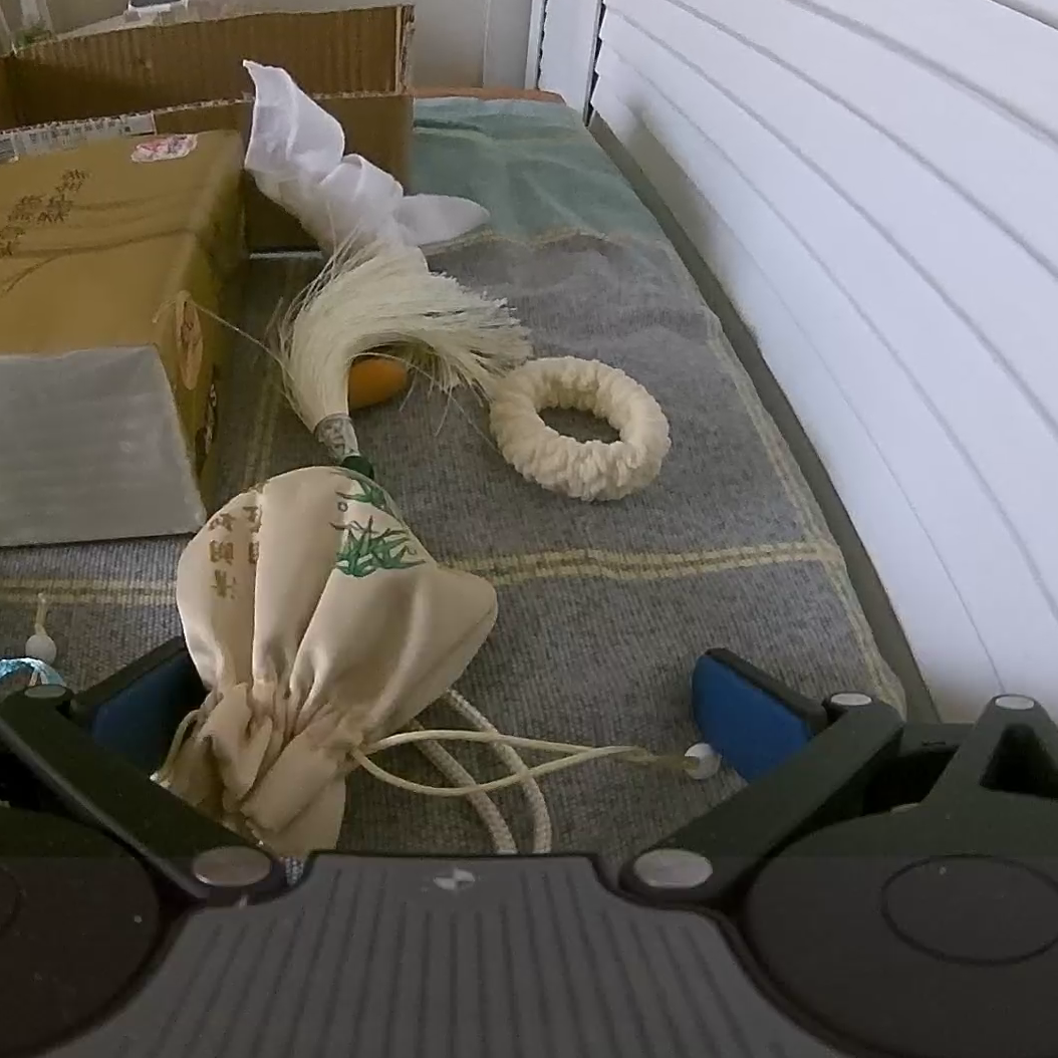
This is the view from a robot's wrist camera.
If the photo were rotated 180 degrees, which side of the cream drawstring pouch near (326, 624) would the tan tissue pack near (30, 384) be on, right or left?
right
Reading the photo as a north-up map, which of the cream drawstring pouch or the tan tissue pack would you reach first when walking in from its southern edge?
the cream drawstring pouch
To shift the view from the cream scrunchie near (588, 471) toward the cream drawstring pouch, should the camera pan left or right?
left
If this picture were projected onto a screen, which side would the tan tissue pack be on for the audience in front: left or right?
left
